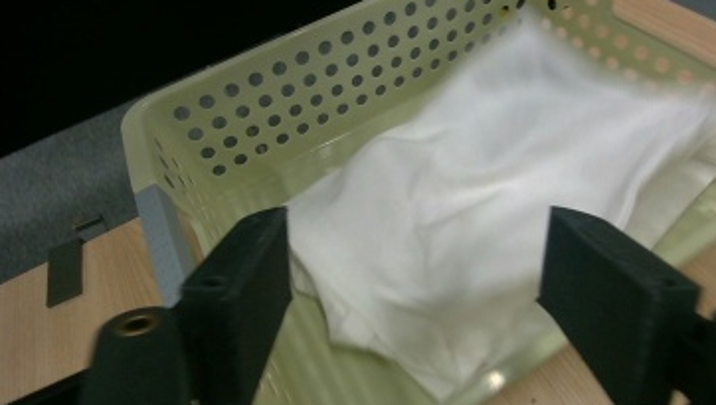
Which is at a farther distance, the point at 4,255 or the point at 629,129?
the point at 4,255

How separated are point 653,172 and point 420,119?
0.444 ft

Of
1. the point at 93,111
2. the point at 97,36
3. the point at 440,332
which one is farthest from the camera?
the point at 93,111

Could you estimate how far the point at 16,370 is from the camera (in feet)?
0.808

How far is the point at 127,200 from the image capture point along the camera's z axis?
1.201m

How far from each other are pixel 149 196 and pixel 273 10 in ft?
3.846

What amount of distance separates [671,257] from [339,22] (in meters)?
0.200

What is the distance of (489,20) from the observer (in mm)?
299

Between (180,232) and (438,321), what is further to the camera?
(438,321)

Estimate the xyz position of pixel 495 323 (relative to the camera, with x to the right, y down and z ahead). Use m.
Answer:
(0.066, 0.058, 0.203)

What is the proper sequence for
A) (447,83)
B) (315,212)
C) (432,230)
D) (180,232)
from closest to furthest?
(180,232) → (432,230) → (315,212) → (447,83)

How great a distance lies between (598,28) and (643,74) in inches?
1.65

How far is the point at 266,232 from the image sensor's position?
0.293 feet

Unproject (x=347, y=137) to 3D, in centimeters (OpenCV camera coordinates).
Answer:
(-0.7, -4.5, 30.2)

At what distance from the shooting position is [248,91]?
250 mm

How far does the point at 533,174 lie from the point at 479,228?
43 millimetres

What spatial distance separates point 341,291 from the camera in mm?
224

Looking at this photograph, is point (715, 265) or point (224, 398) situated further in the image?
point (715, 265)

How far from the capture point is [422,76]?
0.302m

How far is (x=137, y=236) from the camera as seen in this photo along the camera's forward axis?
0.288 meters

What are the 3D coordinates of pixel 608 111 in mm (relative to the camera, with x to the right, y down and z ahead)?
(137, -50, 228)

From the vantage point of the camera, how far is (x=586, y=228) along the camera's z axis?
85 mm

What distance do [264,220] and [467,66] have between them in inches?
8.84
